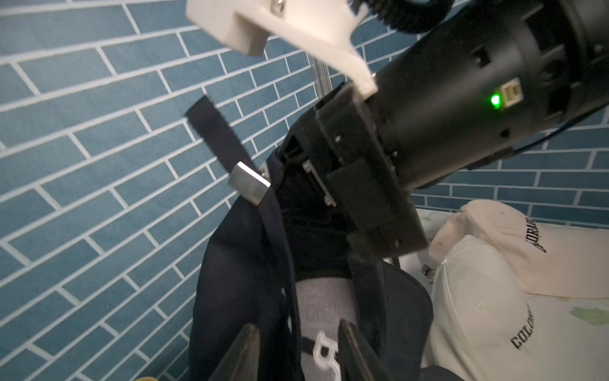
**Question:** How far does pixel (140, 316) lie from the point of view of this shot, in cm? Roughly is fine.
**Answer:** ~39 cm

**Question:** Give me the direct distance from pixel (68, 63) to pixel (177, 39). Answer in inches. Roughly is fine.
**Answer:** ~6 in

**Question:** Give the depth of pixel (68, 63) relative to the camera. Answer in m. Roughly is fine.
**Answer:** ~0.30 m

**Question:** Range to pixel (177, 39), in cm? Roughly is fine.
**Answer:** ~38 cm

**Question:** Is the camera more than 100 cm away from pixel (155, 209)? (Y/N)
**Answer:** N

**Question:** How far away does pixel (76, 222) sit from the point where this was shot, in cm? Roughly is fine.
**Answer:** ~32 cm

